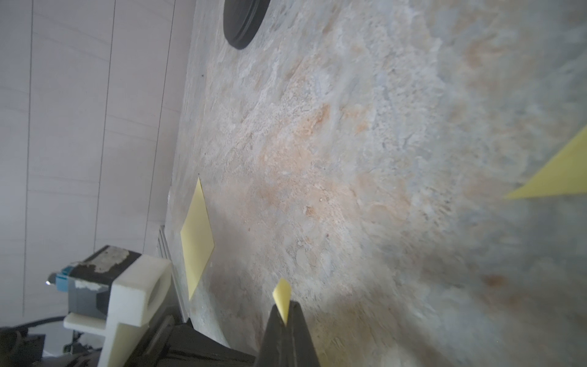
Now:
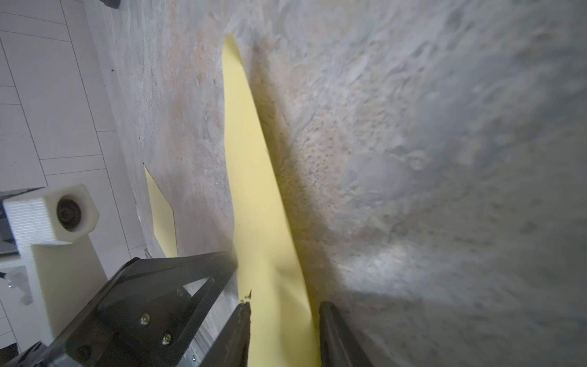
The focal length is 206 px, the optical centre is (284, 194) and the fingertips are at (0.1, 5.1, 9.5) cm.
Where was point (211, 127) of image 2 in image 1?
[301, 256]
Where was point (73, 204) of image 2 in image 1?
[157, 286]
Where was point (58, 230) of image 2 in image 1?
[144, 316]
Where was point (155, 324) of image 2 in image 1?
out of view
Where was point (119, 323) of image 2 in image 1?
out of view
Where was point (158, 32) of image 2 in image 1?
[276, 122]
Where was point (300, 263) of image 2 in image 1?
out of view
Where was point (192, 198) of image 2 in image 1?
[244, 268]
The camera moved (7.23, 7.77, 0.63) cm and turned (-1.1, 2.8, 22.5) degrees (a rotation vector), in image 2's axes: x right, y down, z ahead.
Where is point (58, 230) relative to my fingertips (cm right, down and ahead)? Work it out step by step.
In image 1: (144, 316)
Lens distortion: small
Corrected for the turn = (144, 316) rotated by (1.1, -2.8, -22.5) degrees = (189, 361)
Shift in x = 189 - 58 = 131 px
Pixels from centre = 189 - 284 = -95 px
Depth = (focal length * move right - pixels from centre * move ahead) / shift = (206 * 7.23 - (-95) * 0.63) / 131 = (1489.38 - (-59.85)) / 131 = 1549.23 / 131 = 11.8 cm
Right of the camera ≈ -13.0 cm
Down from the camera ≈ 1.9 cm
Offset = (right, down, depth) - fingertips = (-13.0, 1.9, 11.8) - (0.1, 5.1, 9.5) = (-13.1, -3.2, 2.3) cm
Is that point where the fingertips would close? no
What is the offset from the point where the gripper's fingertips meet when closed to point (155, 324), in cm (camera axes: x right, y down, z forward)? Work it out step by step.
In image 1: out of view, so can't triangulate
Estimated depth ≈ 15.1 cm
Right of the camera ≈ -9.4 cm
Down from the camera ≈ 8.9 cm
Offset = (right, down, depth) - fingertips = (-9.4, 8.9, 15.1) - (0.1, 5.1, 9.5) = (-9.5, 3.8, 5.6) cm
Is that point where the fingertips would close? no
